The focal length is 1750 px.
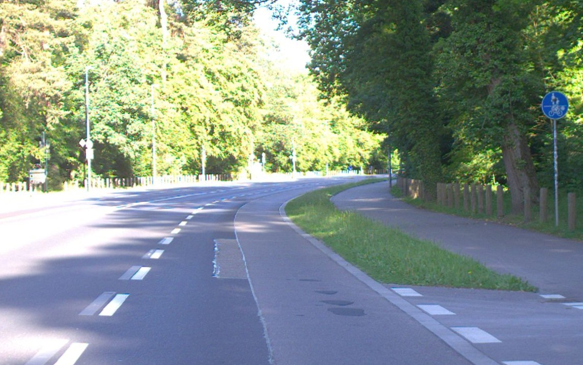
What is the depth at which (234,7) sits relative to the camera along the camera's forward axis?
63570mm

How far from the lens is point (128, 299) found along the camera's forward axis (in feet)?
66.8

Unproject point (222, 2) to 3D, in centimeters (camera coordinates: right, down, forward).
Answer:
(-249, -645, 6333)

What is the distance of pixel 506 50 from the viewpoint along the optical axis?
42477 millimetres

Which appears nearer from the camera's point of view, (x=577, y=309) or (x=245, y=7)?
(x=577, y=309)

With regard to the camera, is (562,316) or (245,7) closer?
(562,316)

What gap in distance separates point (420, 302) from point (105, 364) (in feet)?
23.2

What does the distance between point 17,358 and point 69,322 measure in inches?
129

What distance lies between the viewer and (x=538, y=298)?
825 inches

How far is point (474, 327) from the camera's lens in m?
16.8

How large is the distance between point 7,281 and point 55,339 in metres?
8.28

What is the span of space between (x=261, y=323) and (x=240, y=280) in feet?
22.9

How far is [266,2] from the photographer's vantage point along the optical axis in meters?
62.8

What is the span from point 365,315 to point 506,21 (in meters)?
25.0

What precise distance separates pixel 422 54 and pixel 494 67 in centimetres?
1631

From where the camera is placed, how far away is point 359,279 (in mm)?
24992

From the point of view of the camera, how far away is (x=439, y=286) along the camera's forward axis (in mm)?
22802

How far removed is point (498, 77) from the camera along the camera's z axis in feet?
140

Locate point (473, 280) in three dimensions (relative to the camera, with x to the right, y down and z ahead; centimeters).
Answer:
(239, 127, 2297)

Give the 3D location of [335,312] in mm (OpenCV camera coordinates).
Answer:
(474, 1384, 18834)
